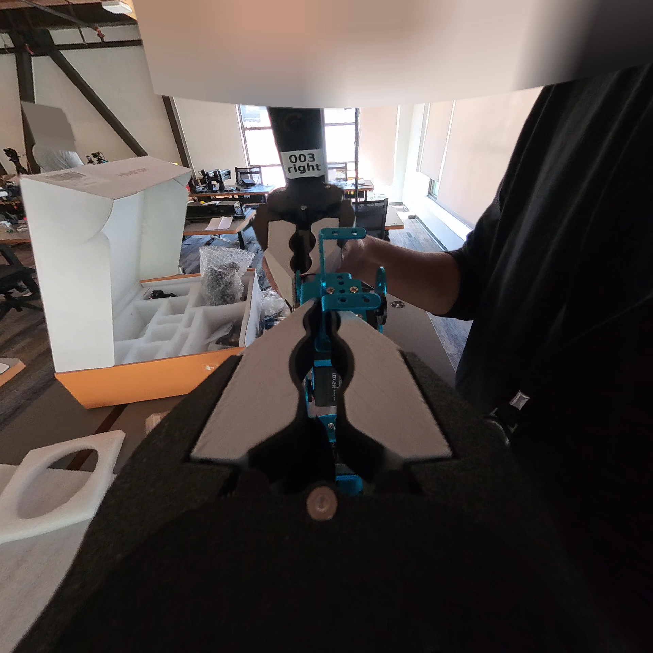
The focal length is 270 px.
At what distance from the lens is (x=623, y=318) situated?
0.513 feet

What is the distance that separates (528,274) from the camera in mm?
239

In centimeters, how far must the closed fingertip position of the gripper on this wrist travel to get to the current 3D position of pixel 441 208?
458.6

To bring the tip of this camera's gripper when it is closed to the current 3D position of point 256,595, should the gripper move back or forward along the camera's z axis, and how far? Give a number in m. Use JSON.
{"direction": "back", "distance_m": 0.112}

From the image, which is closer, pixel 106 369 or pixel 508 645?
pixel 508 645

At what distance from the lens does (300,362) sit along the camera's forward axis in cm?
9.7

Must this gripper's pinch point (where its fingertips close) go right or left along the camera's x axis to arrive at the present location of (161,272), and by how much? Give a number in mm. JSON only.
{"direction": "left", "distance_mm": 412}

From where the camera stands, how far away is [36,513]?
336mm

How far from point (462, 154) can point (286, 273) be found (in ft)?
13.437

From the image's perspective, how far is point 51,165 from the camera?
3927 millimetres

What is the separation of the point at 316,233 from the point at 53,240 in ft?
1.033

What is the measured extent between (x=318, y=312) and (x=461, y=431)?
0.249 feet

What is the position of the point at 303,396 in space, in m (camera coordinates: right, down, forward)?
(-0.007, 0.020, 0.079)

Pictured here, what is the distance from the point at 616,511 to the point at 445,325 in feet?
7.936

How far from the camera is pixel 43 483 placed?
365 millimetres

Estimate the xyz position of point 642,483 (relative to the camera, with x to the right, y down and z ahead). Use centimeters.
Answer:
(16.8, 8.4, 14.6)

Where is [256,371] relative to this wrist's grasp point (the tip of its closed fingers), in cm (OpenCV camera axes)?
(-2.2, 2.9, -6.5)

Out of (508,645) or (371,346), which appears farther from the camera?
(371,346)

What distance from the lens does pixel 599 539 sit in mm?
166

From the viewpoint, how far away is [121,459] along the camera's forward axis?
1.285 ft

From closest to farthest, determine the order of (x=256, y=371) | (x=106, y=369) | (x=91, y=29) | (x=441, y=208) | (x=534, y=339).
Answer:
(x=256, y=371), (x=534, y=339), (x=106, y=369), (x=441, y=208), (x=91, y=29)

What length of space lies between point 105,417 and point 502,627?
1.906 ft

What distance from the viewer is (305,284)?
0.520 feet

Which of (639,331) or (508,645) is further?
(639,331)

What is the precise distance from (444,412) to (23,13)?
772.7 centimetres

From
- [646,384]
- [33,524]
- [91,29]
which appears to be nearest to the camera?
[646,384]

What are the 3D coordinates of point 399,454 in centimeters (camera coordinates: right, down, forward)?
(1.7, 3.0, 6.4)
